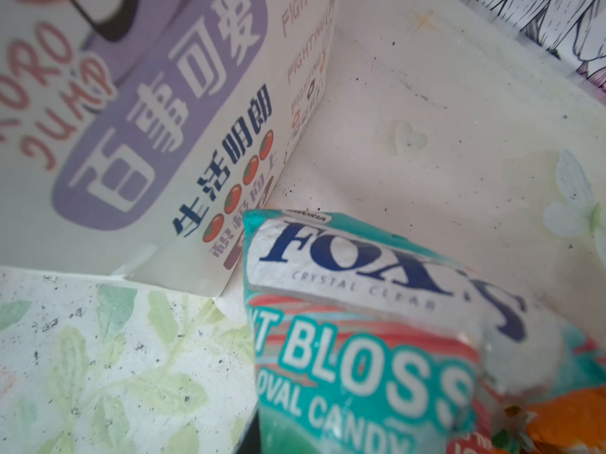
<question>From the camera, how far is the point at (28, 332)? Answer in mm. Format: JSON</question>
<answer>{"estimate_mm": 203}</answer>
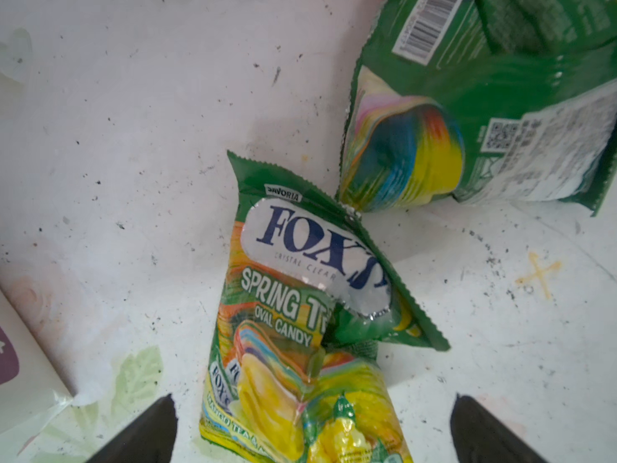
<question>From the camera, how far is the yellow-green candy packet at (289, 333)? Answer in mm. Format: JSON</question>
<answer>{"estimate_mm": 121}</answer>
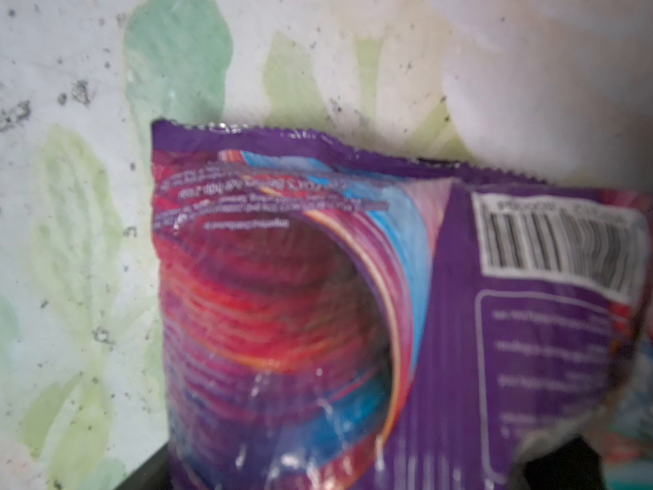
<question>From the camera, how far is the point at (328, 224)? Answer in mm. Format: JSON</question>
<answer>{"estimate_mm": 63}</answer>
